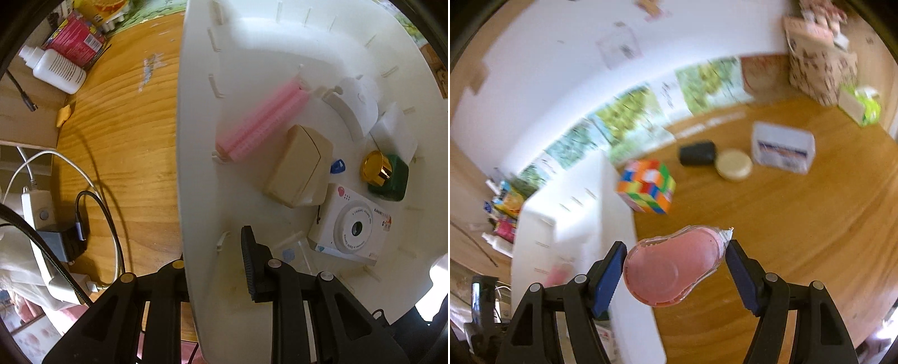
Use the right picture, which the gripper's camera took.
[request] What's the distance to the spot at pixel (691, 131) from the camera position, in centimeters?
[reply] ~33.2 centimeters.
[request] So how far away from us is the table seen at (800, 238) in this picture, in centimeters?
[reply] ~17.0 centimeters.
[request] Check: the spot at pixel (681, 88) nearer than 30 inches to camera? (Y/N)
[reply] Y.
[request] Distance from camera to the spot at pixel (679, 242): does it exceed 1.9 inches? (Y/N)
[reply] Y.
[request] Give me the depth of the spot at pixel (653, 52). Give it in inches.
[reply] ~10.0 inches.
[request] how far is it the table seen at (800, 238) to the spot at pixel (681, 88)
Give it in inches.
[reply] ~14.5 inches.
